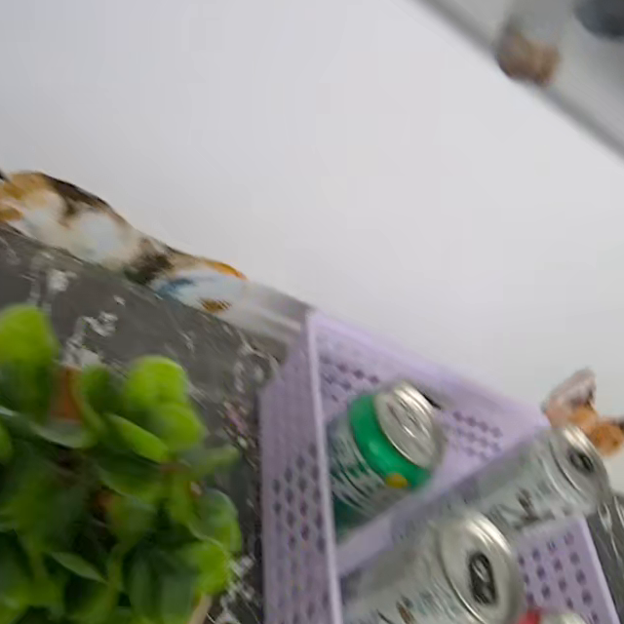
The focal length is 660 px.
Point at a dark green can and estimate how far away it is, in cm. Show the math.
Position in the image: (385, 440)
Endpoints: (329, 471), (441, 430)
Size in the image = √((441 - 329)² + (471 - 430)²) = 119 px
True size ≈ 7.2 cm
Distance = focal length × true size / size in the image = 660 × 7.2 / 119 = 39.9 cm
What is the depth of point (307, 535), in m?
0.378
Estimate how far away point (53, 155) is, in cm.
44.1
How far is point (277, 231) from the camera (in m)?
0.487
